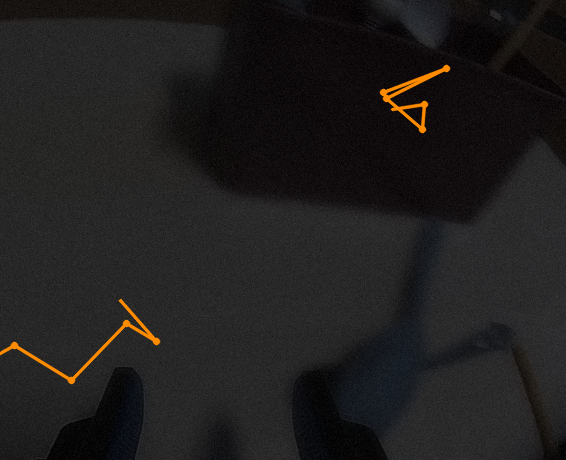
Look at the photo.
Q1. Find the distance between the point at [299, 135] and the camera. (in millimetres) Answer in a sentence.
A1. Its depth is about 229 millimetres.

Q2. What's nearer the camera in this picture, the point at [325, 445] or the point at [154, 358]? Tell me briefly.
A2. The point at [325, 445], it seems.

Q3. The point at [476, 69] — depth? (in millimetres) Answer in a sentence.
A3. The camera is 209 millimetres from the point at [476, 69].

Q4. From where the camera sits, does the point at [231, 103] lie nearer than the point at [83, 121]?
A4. Yes

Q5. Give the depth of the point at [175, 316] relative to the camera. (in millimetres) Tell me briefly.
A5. Maybe 190 millimetres.

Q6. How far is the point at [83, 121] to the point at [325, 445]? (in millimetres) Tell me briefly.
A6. ~235 millimetres

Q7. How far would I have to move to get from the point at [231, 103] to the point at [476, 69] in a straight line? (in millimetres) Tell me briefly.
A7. Close to 118 millimetres.

